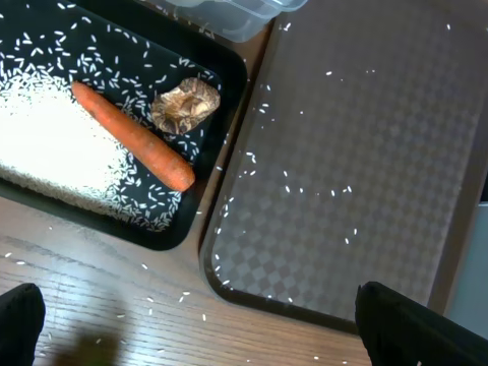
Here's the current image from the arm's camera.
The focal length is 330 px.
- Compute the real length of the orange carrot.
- About 13.5 centimeters.
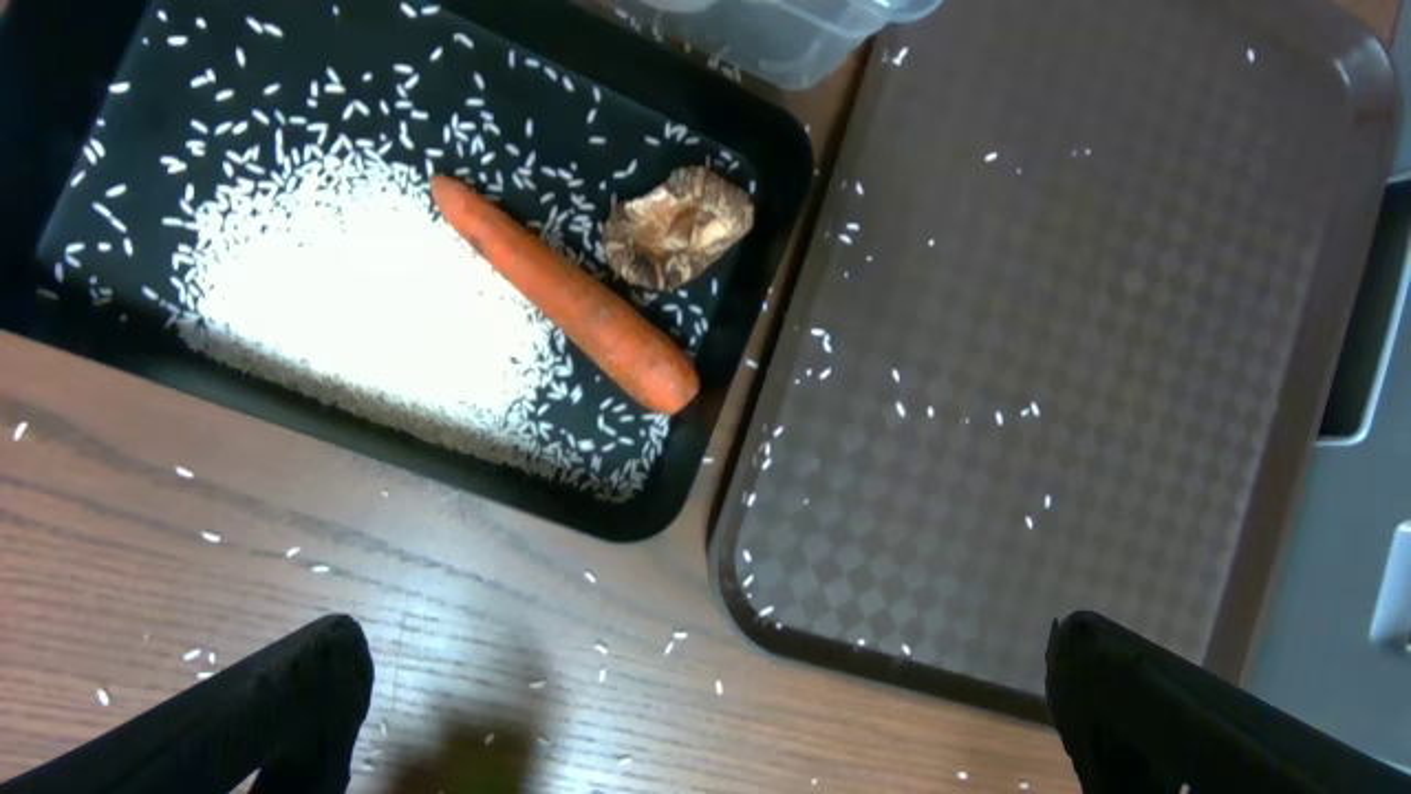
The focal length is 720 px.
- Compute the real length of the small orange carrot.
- About 13.3 centimeters.
